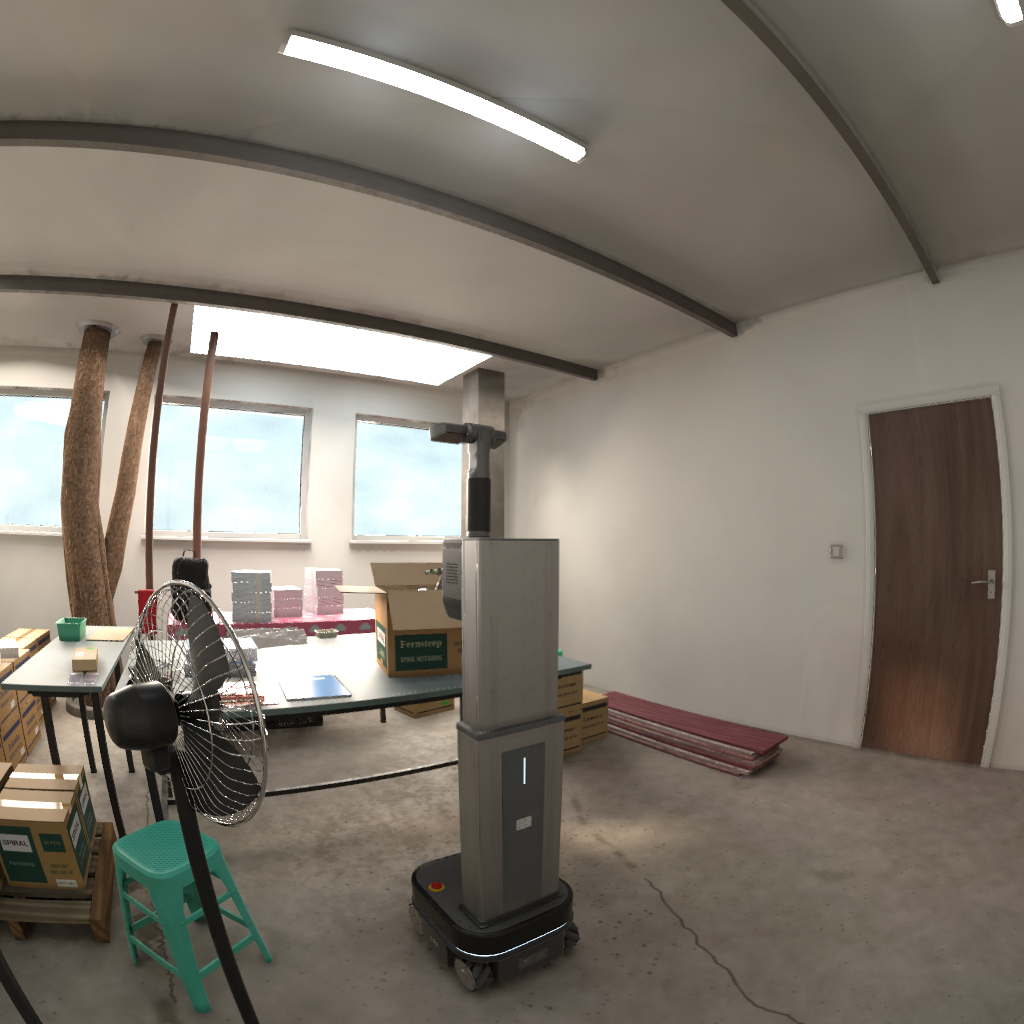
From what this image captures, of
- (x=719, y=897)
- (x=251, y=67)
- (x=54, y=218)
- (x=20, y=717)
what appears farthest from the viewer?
(x=20, y=717)

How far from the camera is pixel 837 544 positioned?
2.739 meters

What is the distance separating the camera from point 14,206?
4.587 feet

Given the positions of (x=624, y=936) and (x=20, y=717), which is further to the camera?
(x=20, y=717)

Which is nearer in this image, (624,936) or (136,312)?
(624,936)

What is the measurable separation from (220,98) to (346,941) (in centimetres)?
285.0

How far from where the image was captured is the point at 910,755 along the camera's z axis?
7.220ft

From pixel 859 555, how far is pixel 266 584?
3563mm

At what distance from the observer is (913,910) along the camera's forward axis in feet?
3.381

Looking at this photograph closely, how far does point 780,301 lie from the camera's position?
9.606ft

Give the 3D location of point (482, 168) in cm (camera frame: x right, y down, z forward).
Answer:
(-12.3, -142.7, 187.2)

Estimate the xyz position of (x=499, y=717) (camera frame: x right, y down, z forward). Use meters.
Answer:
(-0.029, 0.481, 1.172)

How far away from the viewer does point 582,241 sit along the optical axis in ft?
8.064

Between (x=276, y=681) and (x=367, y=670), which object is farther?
(x=367, y=670)

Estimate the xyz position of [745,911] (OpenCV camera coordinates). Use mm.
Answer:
(786, 1345, 1298)

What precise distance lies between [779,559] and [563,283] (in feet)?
7.167

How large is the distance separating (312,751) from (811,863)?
8.789 ft

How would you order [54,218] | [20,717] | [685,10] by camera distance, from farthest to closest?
[20,717] → [54,218] → [685,10]

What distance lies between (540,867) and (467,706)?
52.9 cm

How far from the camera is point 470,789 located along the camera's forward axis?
1.144 metres

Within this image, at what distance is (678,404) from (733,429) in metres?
0.542

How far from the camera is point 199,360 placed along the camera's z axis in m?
3.829

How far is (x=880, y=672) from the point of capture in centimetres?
244.0
